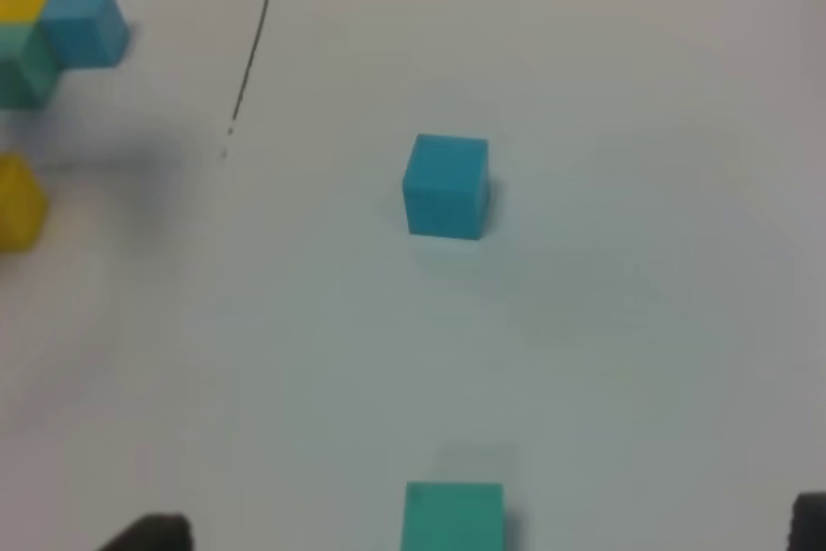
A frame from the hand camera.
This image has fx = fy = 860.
Input: If the camera rolled a half turn around its lens axis, which side of the image would the yellow block at [17, 202] be on, right or left?
Output: right
Input: Would it be wrong to deny that the yellow block at [17, 202] is to the right of the teal-green block at [452, 546], from the camera's perspective?
Output: no
Input: Sliding a ruler held flat across the picture from its top edge downward, which of the yellow block at [17, 202] or the teal-green block at [452, 546] does the ruler reach first?
Output: the yellow block
